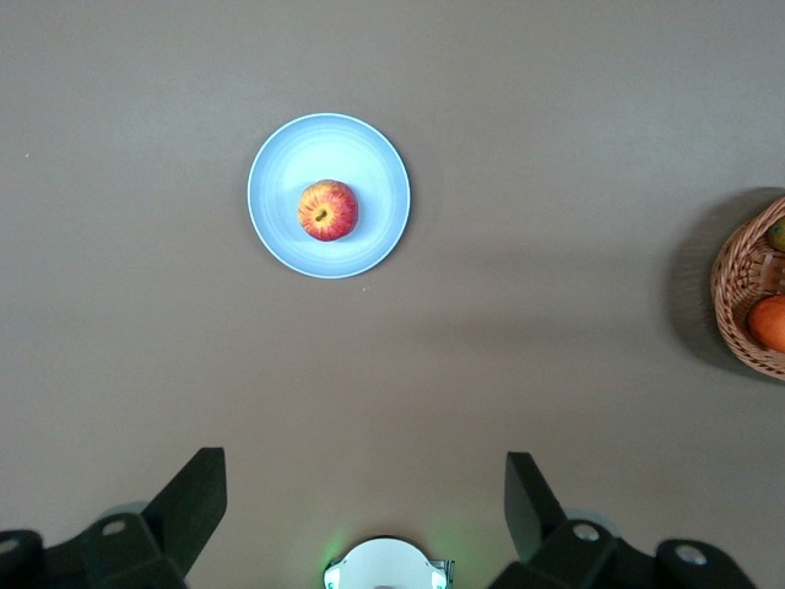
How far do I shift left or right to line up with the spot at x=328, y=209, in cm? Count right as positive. -6.9
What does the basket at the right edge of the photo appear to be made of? The basket appears to be made of woven wicker.
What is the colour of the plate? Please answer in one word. Blue
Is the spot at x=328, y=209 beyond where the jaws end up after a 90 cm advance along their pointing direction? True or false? False
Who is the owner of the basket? The photo cannot show that.
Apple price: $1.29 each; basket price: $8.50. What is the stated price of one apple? The stated price of one apple is $1.29.
